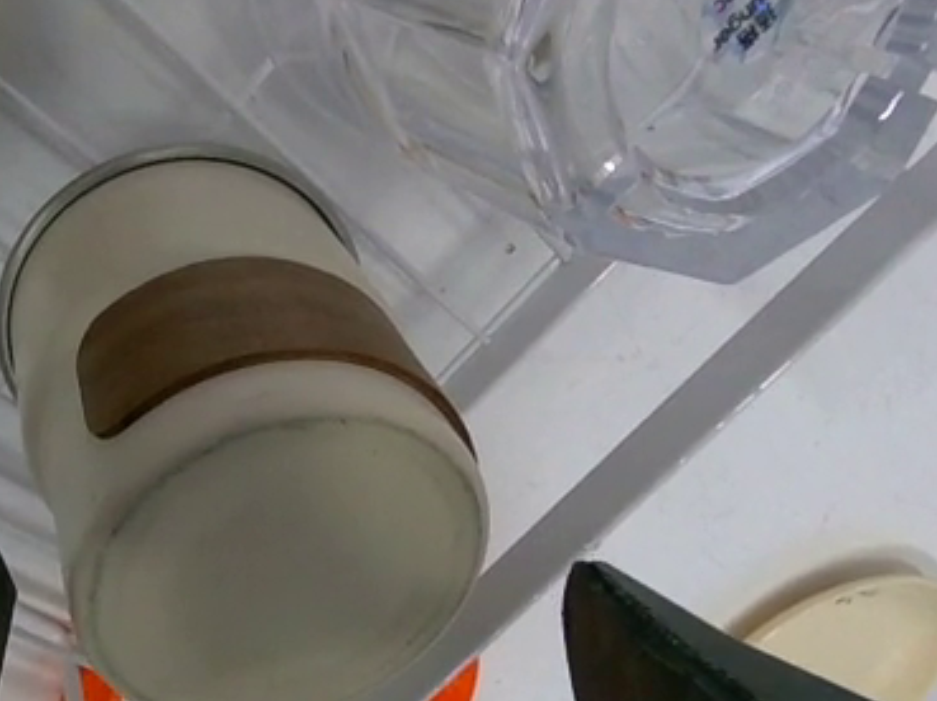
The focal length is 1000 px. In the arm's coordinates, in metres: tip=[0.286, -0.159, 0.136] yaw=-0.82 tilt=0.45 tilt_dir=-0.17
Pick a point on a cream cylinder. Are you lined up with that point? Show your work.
Cream cylinder: pixel (257, 476)
Spot straight below the gripper: (284, 576)
Gap right in the image ≈ -0.004 m
Gap up in the image ≈ 0.023 m
Image right, in the arm's axes = (cos(yaw), sin(yaw)) = (cos(-0.82), sin(-0.82)) = (0.682, -0.731)
Image up, in the arm's axes = (-sin(yaw), cos(yaw)) = (0.731, 0.682)
Move = gap right × image right + gap up × image up = -0.004 × (0.682, -0.731) + 0.023 × (0.731, 0.682) = (0.014, 0.019) m
Target = tip + move = (0.286, -0.159) + (0.014, 0.019) = (0.300, -0.140) m
Length of the move = √(0.014² + 0.019²) = 0.024 m
Lined up (within 0.02 m)? 0.024 ≥ 0.02, so no
